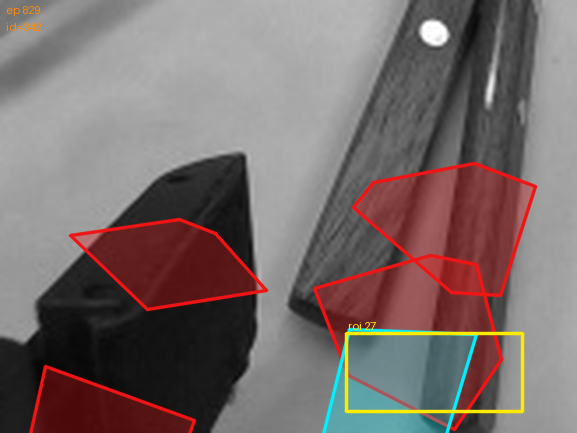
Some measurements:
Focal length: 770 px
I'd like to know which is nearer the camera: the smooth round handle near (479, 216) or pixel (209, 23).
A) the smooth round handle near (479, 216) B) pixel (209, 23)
A
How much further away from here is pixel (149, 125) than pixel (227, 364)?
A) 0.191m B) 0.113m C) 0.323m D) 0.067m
D
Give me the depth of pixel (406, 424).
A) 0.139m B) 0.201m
A
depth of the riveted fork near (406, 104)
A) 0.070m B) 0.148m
B
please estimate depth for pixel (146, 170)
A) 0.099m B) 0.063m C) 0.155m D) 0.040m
C
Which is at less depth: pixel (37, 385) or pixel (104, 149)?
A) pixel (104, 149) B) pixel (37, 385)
B
